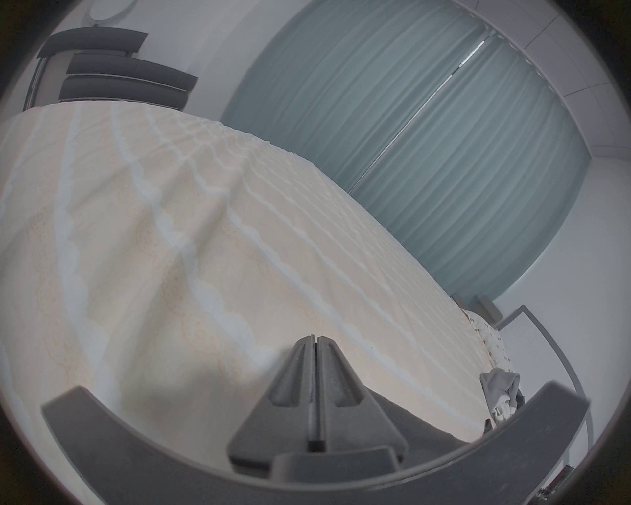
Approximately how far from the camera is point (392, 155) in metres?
1.093

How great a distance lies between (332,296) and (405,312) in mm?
184

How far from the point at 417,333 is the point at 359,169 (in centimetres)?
124.7

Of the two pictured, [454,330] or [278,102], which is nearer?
[454,330]

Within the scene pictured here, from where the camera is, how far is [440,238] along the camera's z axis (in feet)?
3.829

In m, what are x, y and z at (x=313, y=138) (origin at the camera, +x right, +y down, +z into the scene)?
(-0.009, -0.933, 1.236)

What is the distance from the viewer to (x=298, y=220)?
0.852ft

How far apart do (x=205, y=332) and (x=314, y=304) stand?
0.094 metres

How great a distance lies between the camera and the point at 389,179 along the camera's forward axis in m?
1.161

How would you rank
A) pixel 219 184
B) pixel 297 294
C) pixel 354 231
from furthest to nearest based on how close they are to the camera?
pixel 354 231 → pixel 219 184 → pixel 297 294

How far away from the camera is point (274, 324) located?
0.112 metres

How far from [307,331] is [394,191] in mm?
1327

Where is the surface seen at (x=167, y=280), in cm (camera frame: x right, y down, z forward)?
(-8.5, 1.6, 7.9)

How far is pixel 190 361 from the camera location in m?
0.063

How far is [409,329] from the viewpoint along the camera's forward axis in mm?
238

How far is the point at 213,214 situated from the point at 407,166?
1.368 m

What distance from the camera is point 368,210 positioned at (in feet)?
4.230

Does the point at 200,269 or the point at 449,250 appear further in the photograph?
the point at 449,250

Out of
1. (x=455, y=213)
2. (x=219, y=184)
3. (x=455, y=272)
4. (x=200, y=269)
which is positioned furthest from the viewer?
(x=455, y=272)

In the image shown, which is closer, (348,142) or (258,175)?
(258,175)

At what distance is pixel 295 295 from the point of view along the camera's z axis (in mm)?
145

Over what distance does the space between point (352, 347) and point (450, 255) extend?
1.507 m

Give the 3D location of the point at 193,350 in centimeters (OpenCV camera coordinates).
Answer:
(-6.1, 5.0, 6.8)
